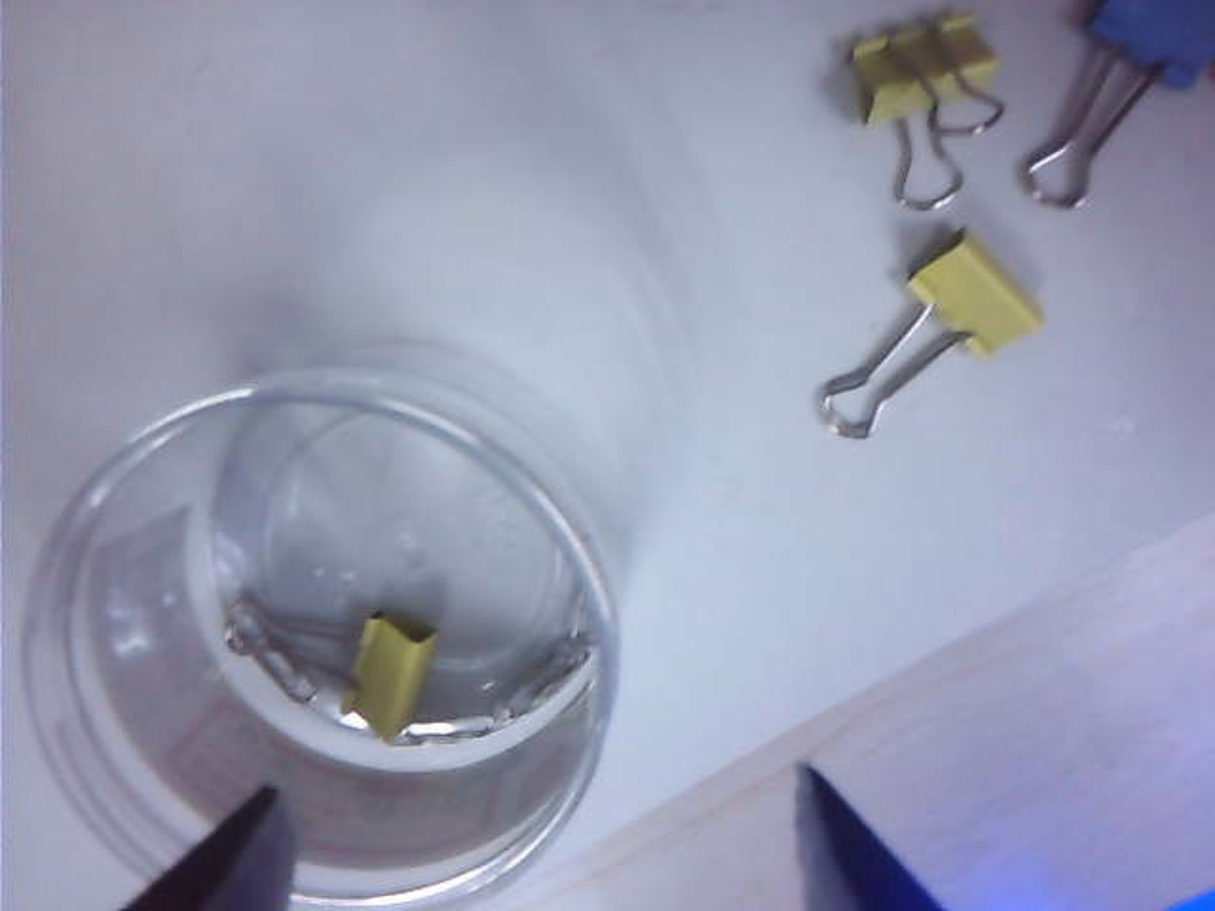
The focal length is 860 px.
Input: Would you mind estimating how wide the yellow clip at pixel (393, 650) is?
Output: 0.7 inches.
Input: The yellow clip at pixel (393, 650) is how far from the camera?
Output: 8.0 inches.
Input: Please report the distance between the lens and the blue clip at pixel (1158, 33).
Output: 6.9 inches.
